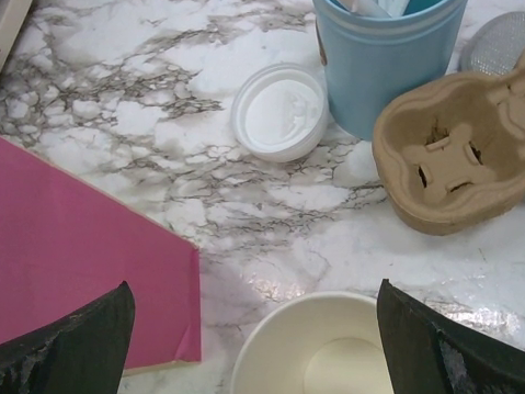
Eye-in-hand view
**teleop here, will the loose lid fit between the pads at 5 in open? (yes/no)**
Yes

**Which is farther from the spot the photo was taken from, the cardboard cup carrier or the loose lid?**
The loose lid

**The blue mug vs the table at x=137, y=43, which is nearer the lens?**
The blue mug

